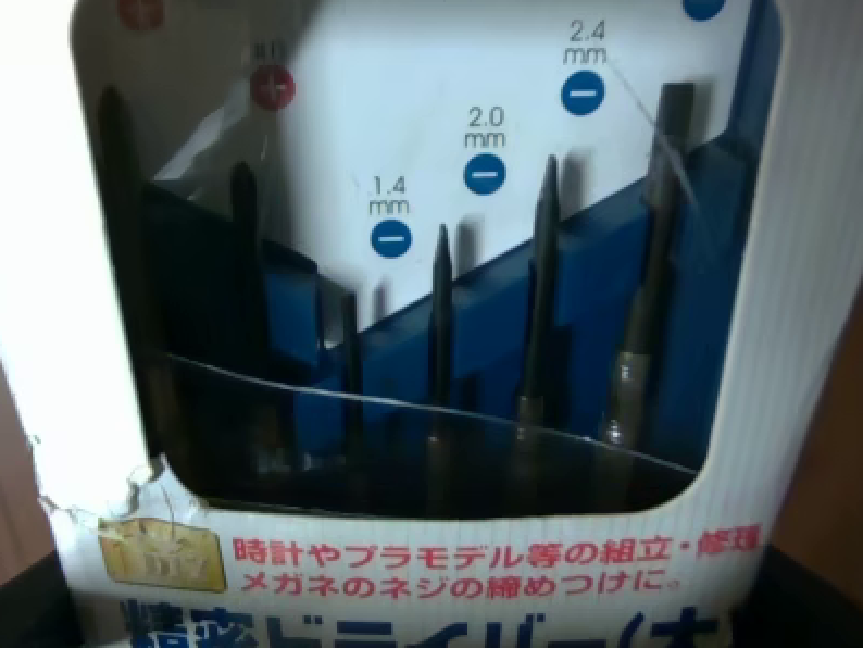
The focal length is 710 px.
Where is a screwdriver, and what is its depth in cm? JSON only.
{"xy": [548, 205], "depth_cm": 7.2}
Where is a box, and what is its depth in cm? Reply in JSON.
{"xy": [490, 555], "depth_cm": 7.0}
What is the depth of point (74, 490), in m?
0.069
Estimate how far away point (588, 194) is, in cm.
7.2
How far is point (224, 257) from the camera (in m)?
0.072
